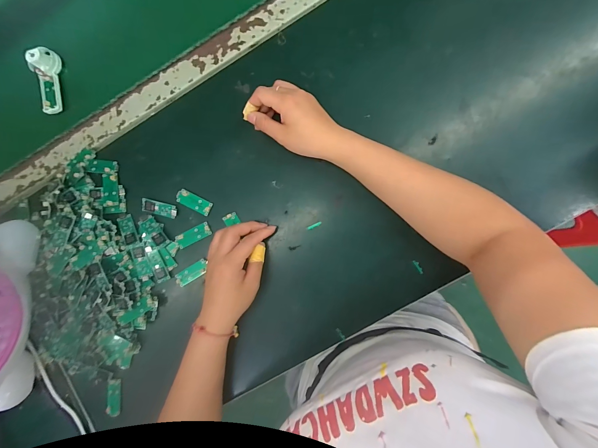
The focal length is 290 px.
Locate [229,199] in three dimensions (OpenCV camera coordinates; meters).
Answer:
(-0.095, -0.033, 0.397)

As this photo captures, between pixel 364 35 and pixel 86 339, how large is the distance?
55.0cm

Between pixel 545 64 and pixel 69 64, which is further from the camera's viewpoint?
pixel 69 64

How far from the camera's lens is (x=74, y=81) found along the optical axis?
0.444m

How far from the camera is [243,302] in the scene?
35.2cm

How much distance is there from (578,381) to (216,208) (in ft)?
1.243

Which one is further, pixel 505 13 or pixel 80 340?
pixel 80 340

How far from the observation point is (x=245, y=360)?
380mm

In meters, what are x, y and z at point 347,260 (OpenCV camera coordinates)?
(0.065, 0.048, 0.384)

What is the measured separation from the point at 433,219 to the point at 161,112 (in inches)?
15.33

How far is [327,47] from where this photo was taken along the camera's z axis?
15.09 inches

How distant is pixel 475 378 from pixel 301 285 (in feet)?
0.710

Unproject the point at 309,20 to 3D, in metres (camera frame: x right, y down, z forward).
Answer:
(0.014, -0.273, 0.389)

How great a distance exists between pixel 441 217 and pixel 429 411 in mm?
194

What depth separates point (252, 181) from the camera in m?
0.394

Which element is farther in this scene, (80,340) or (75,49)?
(75,49)

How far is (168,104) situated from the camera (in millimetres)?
410

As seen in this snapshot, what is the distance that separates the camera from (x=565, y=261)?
256 millimetres

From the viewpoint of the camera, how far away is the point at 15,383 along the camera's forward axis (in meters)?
0.379

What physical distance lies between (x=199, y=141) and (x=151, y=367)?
328 mm

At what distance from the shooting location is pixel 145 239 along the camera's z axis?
15.45 inches
